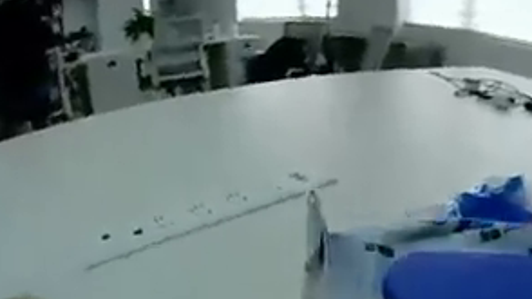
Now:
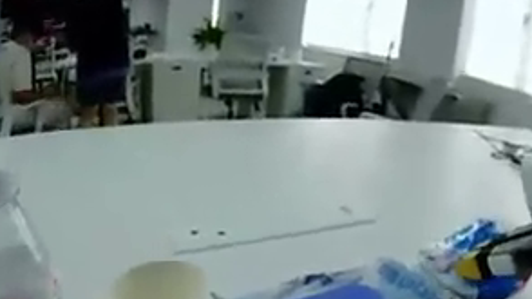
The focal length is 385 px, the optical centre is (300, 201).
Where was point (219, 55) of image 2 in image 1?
[154, 43]
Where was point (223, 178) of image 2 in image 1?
[147, 164]
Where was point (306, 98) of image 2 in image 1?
[249, 71]
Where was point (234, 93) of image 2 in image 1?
[174, 79]
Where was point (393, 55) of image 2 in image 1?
[332, 13]
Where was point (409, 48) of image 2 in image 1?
[348, 3]
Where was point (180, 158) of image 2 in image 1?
[99, 152]
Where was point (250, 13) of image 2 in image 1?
out of view
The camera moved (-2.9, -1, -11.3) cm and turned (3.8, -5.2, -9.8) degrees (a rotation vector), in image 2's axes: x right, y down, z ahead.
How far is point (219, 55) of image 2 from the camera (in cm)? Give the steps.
In image 1: (154, 43)
Lens distortion: too large to triangulate
Depth ≈ 298.8 cm
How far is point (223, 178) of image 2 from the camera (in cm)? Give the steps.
In image 1: (147, 164)
Lens distortion: too large to triangulate
Depth ≈ 63.5 cm
